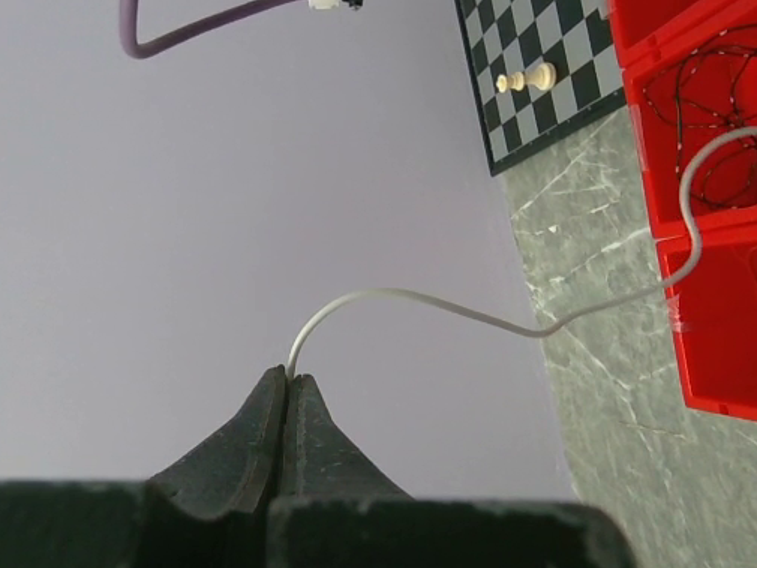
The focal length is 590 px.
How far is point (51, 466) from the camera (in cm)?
68.0
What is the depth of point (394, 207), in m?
0.745
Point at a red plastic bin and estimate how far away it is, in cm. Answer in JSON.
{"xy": [736, 372], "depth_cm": 39.7}
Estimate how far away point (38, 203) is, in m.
0.692
